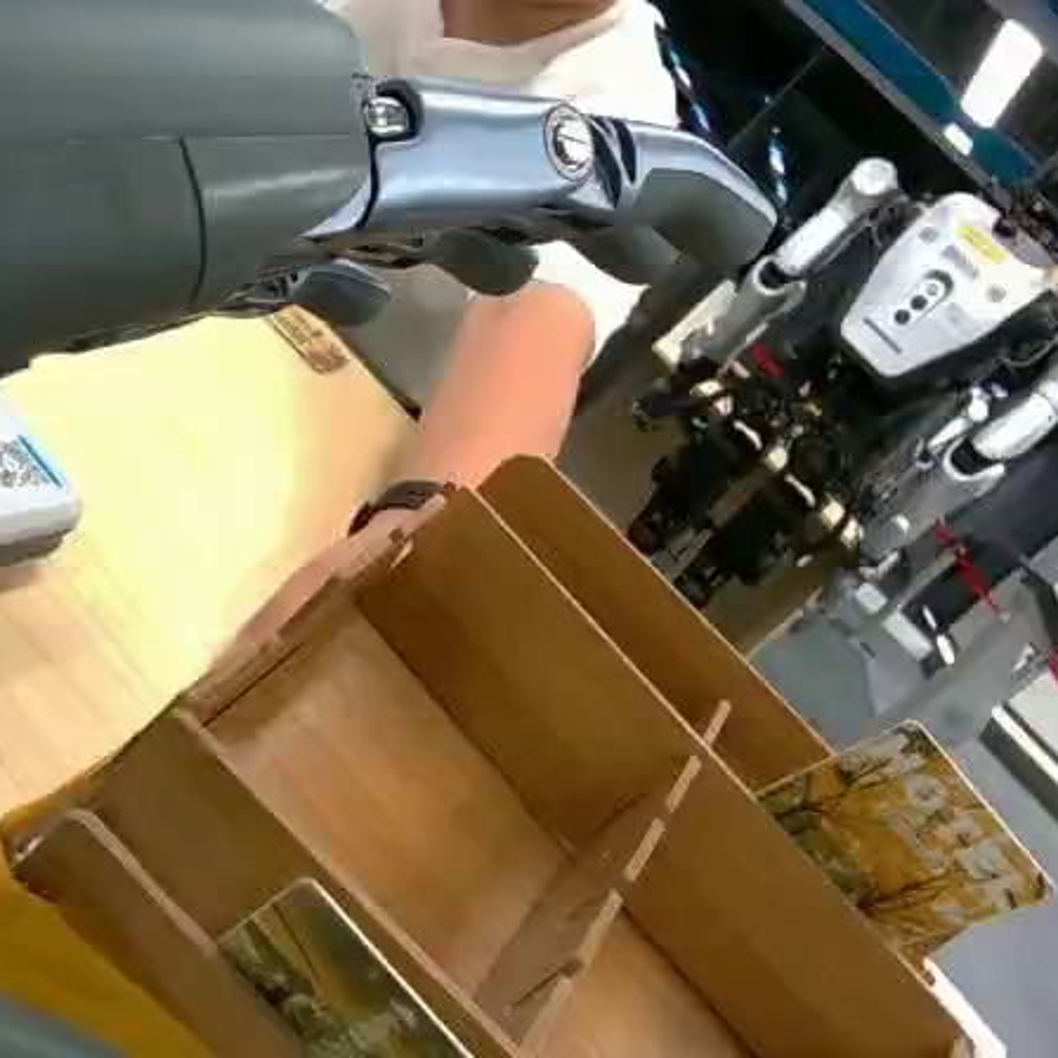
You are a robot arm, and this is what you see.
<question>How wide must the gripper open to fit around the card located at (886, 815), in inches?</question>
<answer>about 2.1 in</answer>
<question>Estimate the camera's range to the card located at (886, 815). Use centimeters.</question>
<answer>about 25.4 cm</answer>
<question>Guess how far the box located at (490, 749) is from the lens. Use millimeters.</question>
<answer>about 296 mm</answer>
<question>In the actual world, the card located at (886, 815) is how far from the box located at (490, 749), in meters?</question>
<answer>about 0.108 m</answer>
